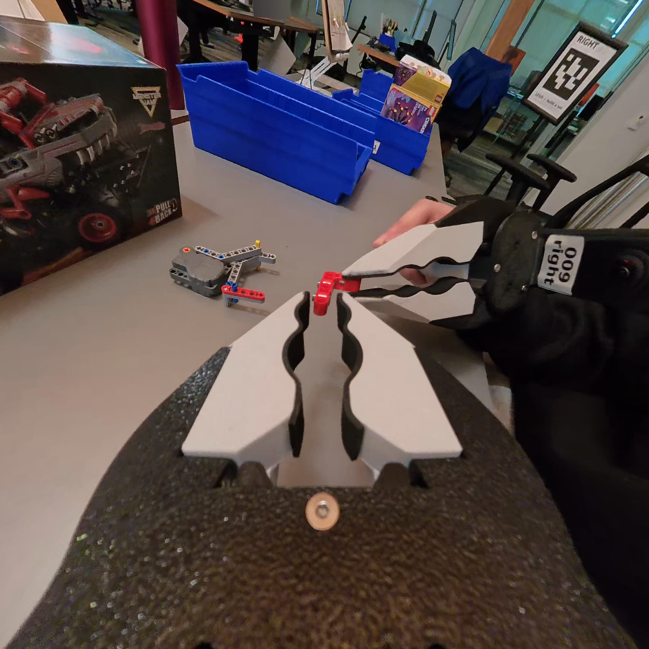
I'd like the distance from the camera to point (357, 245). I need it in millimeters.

409 millimeters or so.

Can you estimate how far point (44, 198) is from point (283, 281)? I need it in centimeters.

Somewhere around 20.3 centimeters.

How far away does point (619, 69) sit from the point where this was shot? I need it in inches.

It's 136.7 inches away.

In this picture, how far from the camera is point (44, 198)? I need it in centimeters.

Depth: 20.7 centimeters.

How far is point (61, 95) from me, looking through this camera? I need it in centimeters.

Approximately 18.6 centimeters.

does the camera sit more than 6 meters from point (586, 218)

No

